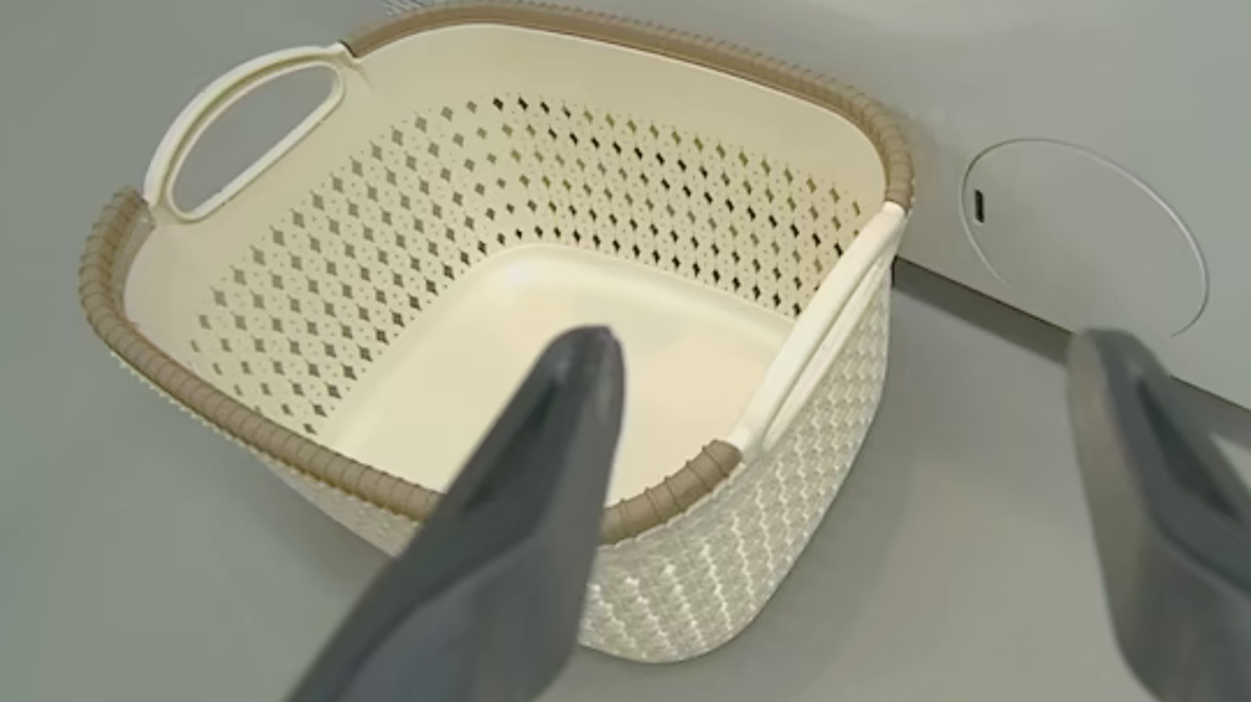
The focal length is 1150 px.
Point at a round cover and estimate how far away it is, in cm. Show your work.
Position in the image: (1083, 239)
Opposite edges: (963, 183), (1205, 304)
Apparent size = sqrt((1205 - 963)**2 + (304 - 183)**2) = 271 px
Actual size ~ 11.0 cm
Distance from the camera = focal length * actual size / apparent size = 1150 * 11.0 / 271 = 46.7 cm
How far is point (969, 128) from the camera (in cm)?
46.5
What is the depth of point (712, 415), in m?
0.537
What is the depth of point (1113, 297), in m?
0.483
